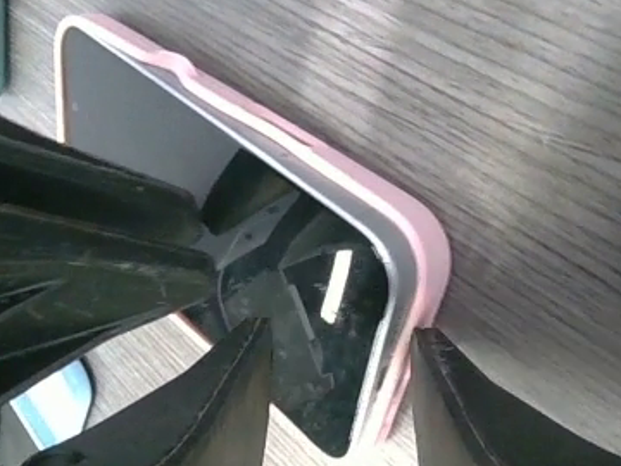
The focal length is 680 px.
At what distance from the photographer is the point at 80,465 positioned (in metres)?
0.071

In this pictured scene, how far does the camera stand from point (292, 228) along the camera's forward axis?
159mm

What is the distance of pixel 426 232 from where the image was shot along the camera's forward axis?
0.141 metres

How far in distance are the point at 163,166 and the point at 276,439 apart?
0.090 meters

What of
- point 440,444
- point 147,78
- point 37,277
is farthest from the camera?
point 147,78

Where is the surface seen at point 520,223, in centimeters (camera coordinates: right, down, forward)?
(4.2, -0.2, 13.2)

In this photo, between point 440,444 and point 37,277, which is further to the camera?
point 37,277

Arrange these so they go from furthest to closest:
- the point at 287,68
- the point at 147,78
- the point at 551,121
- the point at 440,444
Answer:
the point at 147,78
the point at 287,68
the point at 551,121
the point at 440,444

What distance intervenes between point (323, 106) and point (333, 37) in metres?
0.016

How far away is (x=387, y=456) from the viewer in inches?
6.88

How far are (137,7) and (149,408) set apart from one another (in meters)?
0.148

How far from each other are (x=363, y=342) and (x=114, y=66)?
0.362ft

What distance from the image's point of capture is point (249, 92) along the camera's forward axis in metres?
0.179

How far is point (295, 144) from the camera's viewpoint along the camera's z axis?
0.158 meters

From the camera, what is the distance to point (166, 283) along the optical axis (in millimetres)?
160

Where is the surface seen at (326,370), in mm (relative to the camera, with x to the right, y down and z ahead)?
(4, 33, 162)

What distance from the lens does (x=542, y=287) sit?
0.430ft

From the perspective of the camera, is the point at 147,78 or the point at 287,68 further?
the point at 147,78

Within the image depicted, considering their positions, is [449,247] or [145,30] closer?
[449,247]

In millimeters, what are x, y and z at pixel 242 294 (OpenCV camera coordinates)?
(-18, 16, 181)

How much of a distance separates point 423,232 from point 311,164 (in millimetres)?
32

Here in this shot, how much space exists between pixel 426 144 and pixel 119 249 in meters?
0.070

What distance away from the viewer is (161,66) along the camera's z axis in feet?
0.615
